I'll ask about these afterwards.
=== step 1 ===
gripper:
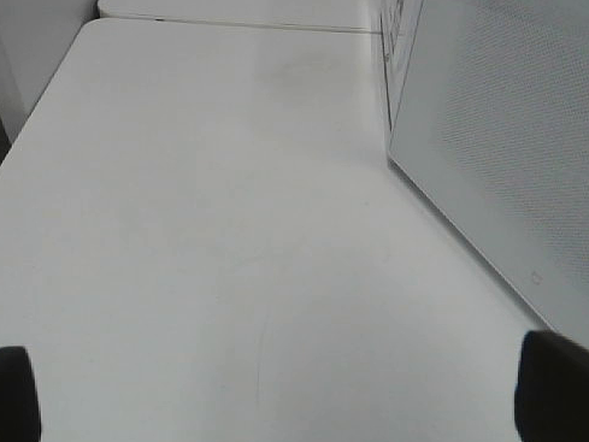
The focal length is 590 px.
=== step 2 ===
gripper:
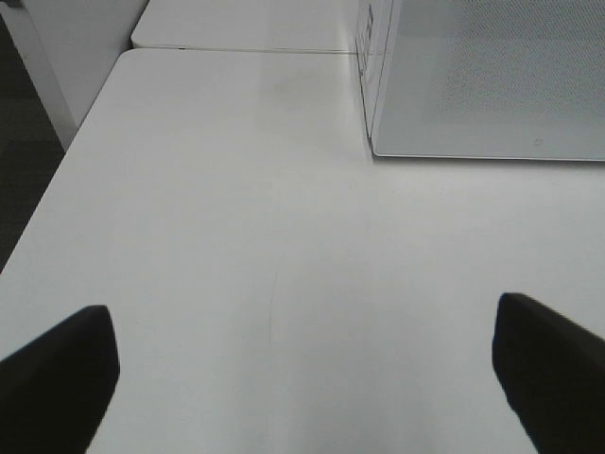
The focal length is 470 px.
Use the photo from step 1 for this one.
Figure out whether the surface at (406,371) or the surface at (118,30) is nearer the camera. The surface at (406,371)
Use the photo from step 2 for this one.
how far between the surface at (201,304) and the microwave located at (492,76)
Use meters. Approx. 0.346 meters
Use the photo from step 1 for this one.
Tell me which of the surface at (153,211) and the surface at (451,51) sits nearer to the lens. The surface at (451,51)
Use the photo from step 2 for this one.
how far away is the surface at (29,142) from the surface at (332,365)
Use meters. Approx. 1.585 meters
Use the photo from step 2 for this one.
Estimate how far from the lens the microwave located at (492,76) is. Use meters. Approx. 0.453 meters
